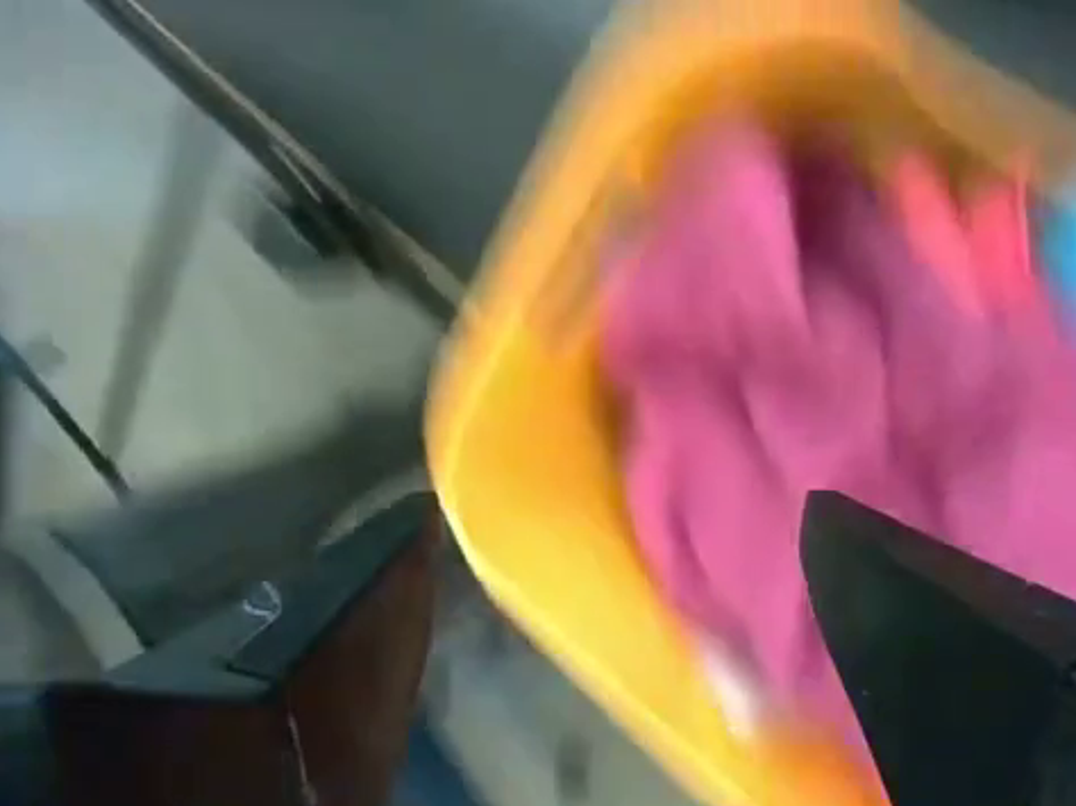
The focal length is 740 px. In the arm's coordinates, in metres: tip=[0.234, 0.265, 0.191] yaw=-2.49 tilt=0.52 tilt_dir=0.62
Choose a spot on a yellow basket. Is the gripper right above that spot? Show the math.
Yellow basket: pixel (523, 484)
Where the gripper would land: (824, 351)
Gap right in the image ≈ -0.088 m
Gap up in the image ≈ -0.052 m
Image right, in the arm's axes = (cos(yaw), sin(yaw)) = (cos(-2.49), sin(-2.49)) = (-0.795, -0.606)
Image up, in the arm's axes = (-sin(yaw), cos(yaw)) = (0.606, -0.795)
Move = gap right × image right + gap up × image up = -0.088 × (-0.795, -0.606) + (-0.052) × (0.606, -0.795) = (0.038, 0.095) m
New position = tip + move = (0.234, 0.265) + (0.038, 0.095) = (0.272, 0.360) m
Length of the move = √(0.038² + 0.095²) = 0.102 m
Lined up (within 0.02 m)? 0.102 ≥ 0.02, so no
